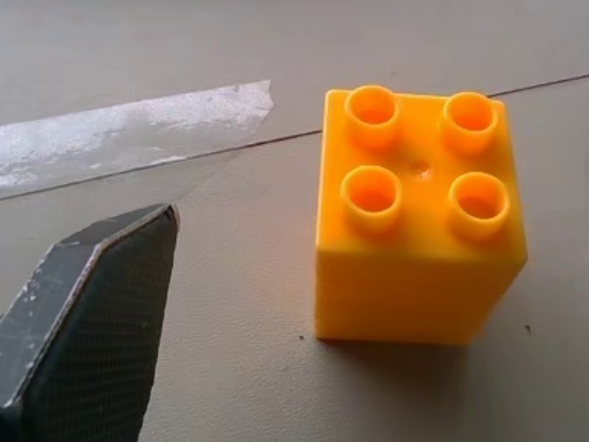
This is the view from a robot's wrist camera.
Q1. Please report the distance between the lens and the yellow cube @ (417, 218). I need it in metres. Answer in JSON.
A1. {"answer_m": 0.090}

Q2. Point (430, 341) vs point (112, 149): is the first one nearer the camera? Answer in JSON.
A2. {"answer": true}

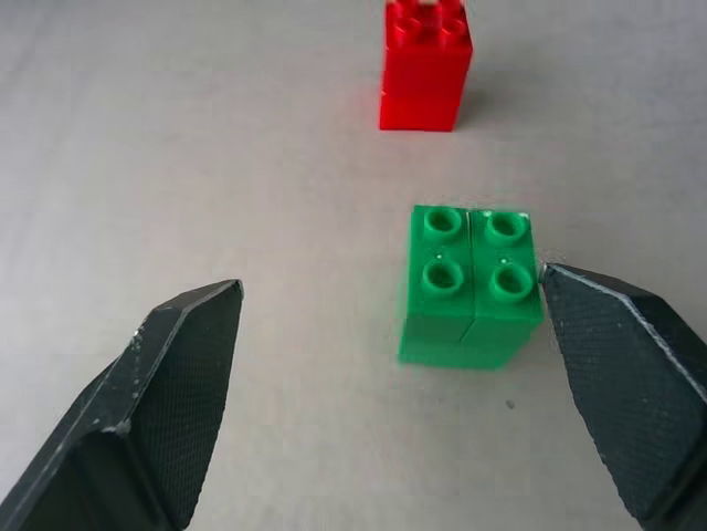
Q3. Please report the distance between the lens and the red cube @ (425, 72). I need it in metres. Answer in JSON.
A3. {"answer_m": 0.156}

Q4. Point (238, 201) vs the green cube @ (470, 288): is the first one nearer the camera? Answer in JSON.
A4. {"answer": false}

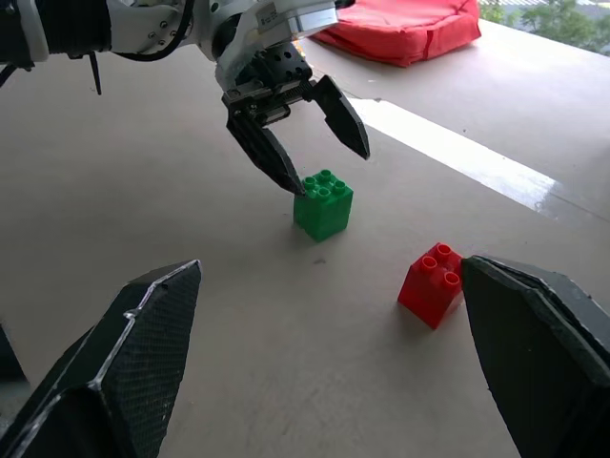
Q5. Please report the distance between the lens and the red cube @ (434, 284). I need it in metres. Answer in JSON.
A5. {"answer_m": 0.214}

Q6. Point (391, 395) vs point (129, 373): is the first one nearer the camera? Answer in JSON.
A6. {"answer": false}

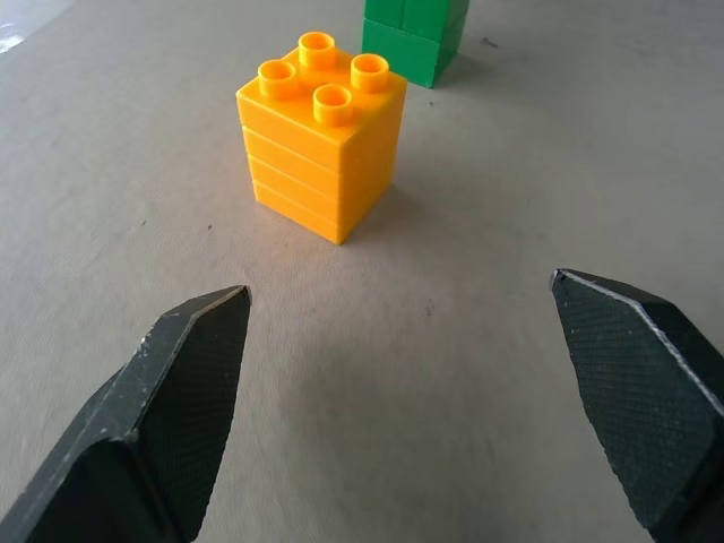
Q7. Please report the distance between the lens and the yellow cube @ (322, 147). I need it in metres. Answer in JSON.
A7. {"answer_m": 0.111}

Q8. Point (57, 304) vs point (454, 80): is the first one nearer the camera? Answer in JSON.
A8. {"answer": true}

